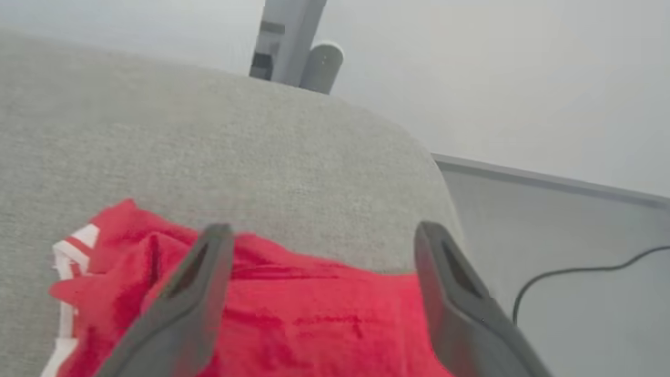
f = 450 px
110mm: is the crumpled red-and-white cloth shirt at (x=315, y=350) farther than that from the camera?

Yes.

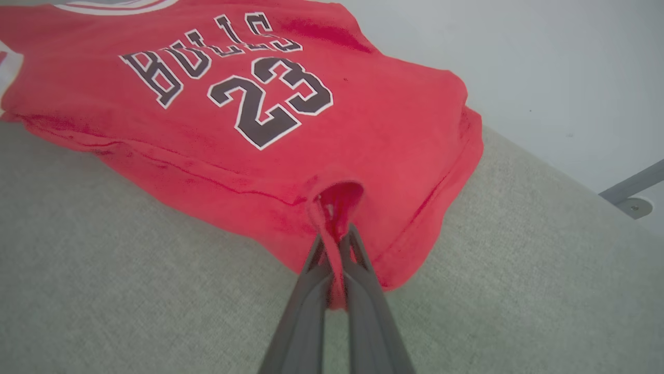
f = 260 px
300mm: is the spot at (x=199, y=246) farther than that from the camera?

No.

